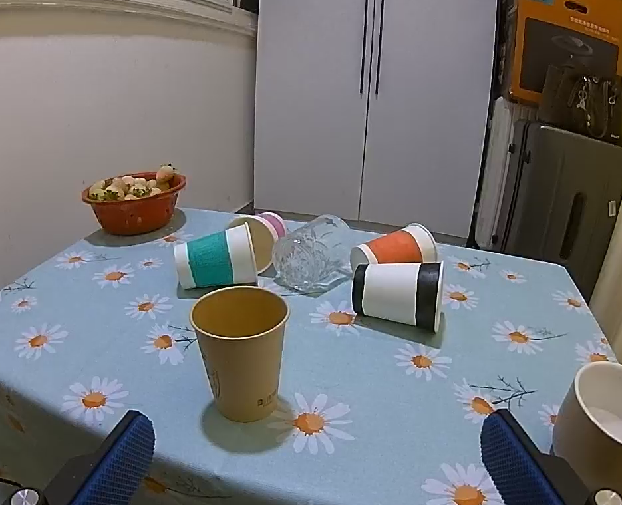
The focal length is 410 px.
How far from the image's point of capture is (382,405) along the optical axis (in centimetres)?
31.6

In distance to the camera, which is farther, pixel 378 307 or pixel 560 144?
pixel 560 144

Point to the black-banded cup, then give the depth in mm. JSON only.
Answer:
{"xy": [398, 291], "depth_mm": 401}

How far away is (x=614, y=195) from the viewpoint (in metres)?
1.023

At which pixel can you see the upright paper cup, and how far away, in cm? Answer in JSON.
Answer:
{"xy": [241, 352], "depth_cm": 25.9}

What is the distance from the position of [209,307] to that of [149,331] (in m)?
0.142

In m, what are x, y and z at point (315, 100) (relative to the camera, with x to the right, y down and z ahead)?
(0.019, -0.666, 1.703)

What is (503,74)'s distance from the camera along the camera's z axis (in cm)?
137.7

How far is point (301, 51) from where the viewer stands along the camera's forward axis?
5.355 ft

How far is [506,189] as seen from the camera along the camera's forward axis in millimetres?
1341

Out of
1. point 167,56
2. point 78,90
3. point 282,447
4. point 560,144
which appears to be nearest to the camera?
point 282,447

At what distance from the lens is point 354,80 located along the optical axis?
1625 mm

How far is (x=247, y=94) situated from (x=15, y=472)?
67.14 inches

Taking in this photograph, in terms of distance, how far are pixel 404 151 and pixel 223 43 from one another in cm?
87.3

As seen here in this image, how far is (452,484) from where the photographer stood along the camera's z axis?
240 millimetres

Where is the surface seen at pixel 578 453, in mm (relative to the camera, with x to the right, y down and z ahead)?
(187, 133, 212)

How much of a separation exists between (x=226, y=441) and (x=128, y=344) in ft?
0.540

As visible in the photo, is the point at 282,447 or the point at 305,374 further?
the point at 305,374

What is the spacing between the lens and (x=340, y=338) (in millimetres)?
402
